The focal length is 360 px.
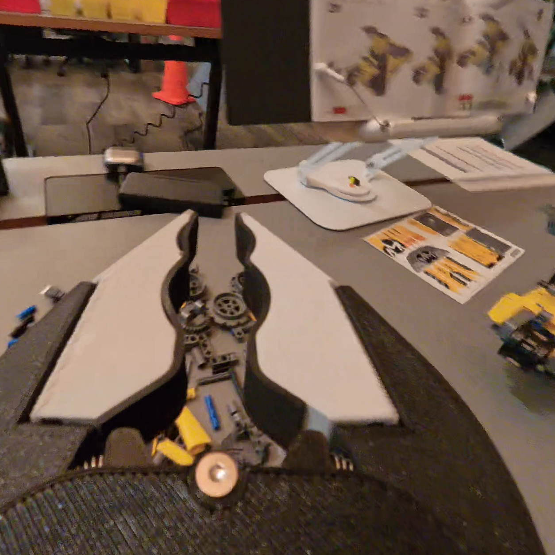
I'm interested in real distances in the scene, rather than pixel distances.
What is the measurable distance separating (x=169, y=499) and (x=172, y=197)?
40.2 cm

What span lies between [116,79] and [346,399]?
12.946 feet

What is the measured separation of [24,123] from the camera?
6.822 ft

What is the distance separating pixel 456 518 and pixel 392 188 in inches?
23.11

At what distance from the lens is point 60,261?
0.32m

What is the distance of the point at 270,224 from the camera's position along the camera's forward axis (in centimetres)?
45.1

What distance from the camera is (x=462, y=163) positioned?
759mm

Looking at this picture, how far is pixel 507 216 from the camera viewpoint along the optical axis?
1.997ft

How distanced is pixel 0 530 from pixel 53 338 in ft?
0.12

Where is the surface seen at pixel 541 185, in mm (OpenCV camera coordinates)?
(479, -178, 740)

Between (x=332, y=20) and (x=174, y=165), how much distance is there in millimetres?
297

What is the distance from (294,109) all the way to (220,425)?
27.5cm

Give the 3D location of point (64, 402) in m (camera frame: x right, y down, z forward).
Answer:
(-0.040, 0.023, 0.062)

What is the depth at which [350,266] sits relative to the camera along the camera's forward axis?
1.392 feet

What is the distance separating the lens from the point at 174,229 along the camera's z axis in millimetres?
113

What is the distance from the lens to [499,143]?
3.27m

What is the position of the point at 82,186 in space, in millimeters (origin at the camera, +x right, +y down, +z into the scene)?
(-258, -119, 424)

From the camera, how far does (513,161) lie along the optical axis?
82.3 cm
